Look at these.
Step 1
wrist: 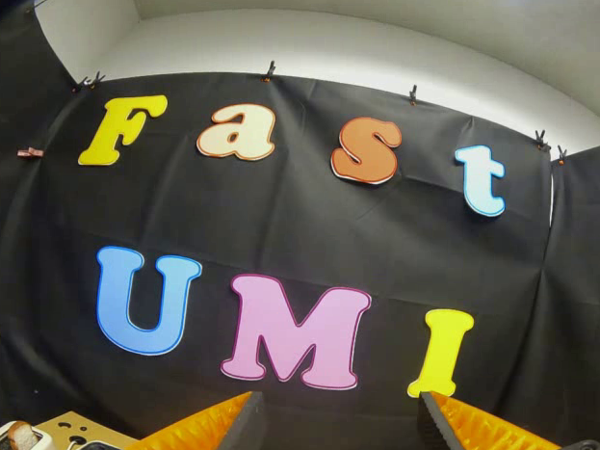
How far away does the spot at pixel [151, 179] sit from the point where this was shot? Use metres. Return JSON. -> {"value_m": 0.865}
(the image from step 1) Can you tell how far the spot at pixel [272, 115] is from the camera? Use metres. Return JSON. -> {"value_m": 0.949}
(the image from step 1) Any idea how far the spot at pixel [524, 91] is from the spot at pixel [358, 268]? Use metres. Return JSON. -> {"value_m": 1.629}
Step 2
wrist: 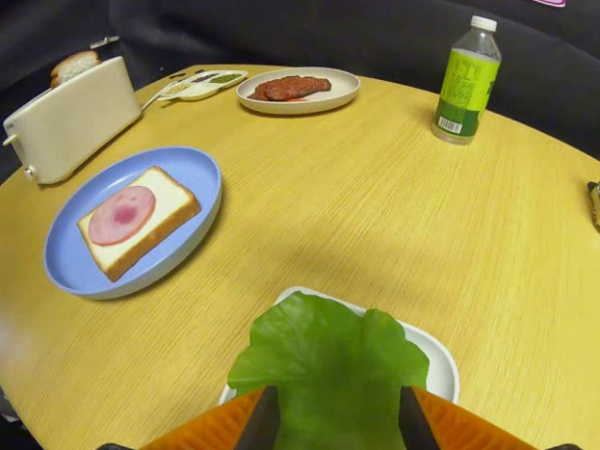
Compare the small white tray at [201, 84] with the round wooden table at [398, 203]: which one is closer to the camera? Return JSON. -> {"value": "round wooden table"}
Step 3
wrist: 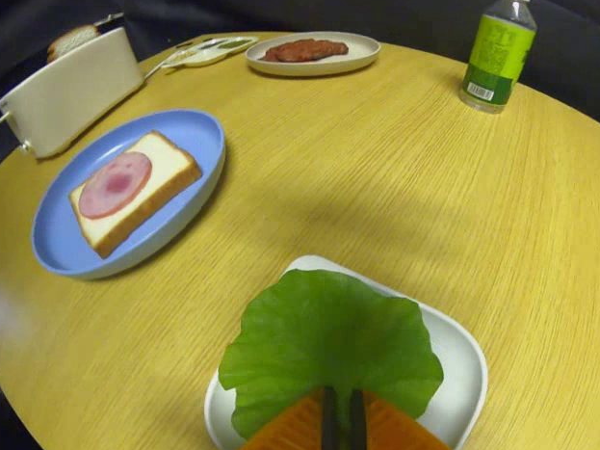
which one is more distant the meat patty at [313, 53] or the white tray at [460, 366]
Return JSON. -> {"value": "meat patty"}
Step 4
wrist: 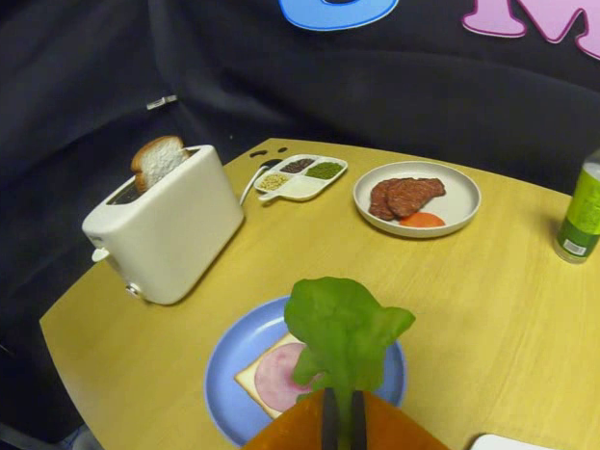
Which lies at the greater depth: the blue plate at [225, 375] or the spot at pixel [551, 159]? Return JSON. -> {"value": "spot at pixel [551, 159]"}
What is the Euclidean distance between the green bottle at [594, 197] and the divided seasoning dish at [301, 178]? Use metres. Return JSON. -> {"value_m": 0.484}
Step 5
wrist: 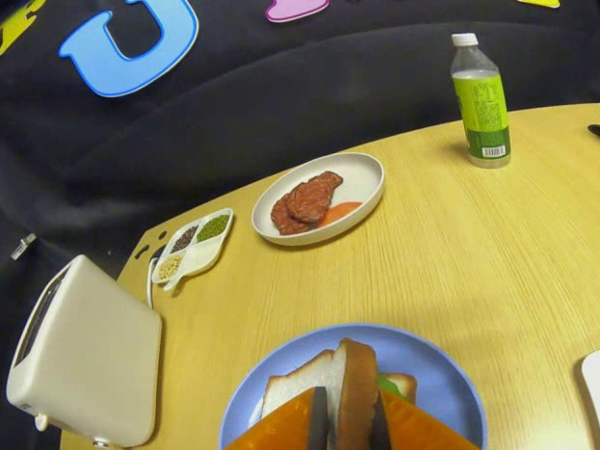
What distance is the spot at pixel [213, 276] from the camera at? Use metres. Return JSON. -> {"value_m": 0.422}
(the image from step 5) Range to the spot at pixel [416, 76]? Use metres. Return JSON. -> {"value_m": 0.509}
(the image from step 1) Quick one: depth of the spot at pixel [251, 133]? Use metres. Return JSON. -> {"value_m": 0.926}
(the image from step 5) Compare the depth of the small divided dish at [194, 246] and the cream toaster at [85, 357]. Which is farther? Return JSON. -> {"value": "small divided dish"}
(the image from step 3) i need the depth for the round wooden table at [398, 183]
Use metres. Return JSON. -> {"value_m": 0.250}
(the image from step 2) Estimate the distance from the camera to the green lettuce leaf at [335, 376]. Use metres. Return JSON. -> {"value_m": 0.150}
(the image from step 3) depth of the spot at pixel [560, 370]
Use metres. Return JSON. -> {"value_m": 0.133}
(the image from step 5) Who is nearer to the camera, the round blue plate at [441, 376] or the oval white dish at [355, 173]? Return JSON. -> {"value": "round blue plate"}
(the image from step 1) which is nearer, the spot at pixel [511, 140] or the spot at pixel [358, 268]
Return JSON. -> {"value": "spot at pixel [358, 268]"}
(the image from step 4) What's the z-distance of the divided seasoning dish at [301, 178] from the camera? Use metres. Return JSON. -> {"value_m": 0.594}
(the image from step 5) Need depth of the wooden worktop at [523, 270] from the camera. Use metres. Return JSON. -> {"value_m": 0.227}
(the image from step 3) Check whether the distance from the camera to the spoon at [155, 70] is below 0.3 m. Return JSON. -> {"value": false}
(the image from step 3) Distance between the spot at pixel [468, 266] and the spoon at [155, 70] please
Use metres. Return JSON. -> {"value_m": 0.652}
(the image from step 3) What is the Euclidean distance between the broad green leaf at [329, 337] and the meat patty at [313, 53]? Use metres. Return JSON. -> {"value_m": 0.453}
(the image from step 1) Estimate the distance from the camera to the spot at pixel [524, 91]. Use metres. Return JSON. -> {"value_m": 1.341}
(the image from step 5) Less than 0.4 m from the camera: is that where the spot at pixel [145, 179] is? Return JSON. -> {"value": false}
